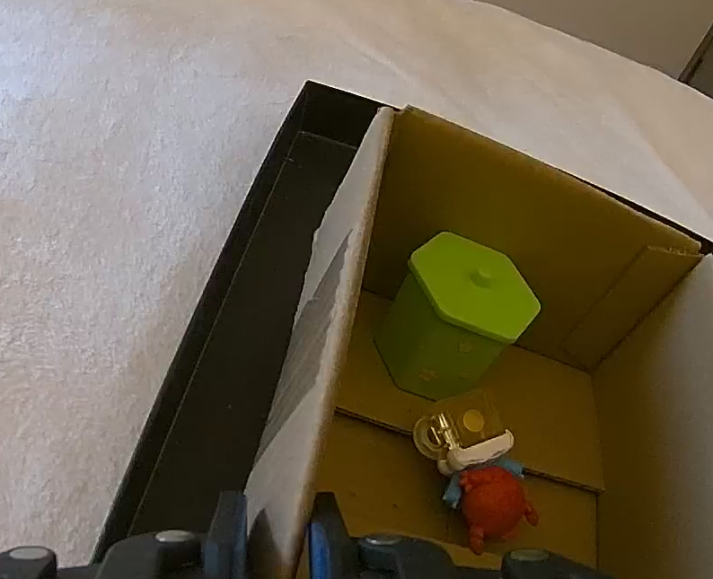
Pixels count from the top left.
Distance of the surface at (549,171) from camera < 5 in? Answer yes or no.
No.

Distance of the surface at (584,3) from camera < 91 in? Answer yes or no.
Yes.

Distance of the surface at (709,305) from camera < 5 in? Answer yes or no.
No.

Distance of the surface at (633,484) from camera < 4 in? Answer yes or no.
No.

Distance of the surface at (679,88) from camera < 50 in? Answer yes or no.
Yes.

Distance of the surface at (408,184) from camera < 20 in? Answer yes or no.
Yes.

